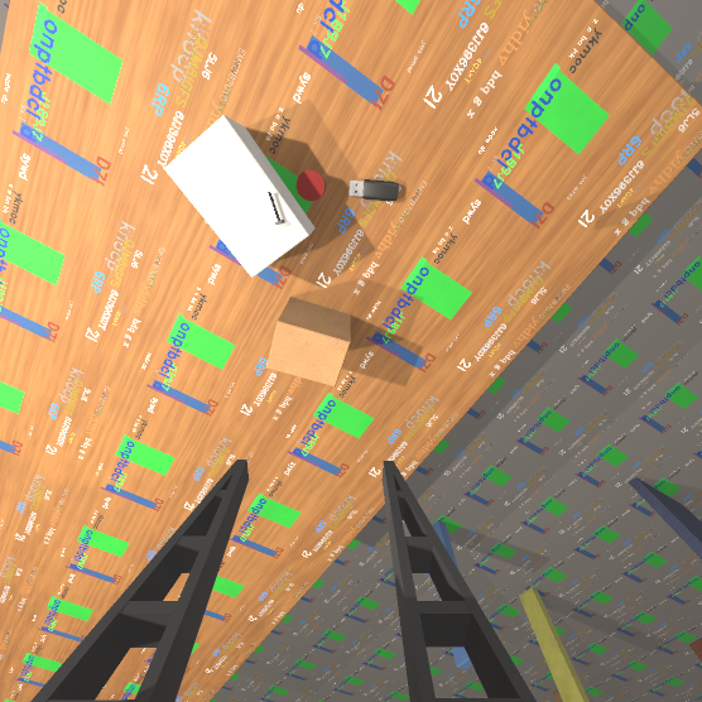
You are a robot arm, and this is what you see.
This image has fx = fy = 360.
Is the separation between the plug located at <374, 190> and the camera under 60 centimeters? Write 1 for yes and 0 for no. 1
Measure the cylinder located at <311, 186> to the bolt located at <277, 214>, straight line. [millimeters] 49 millimeters
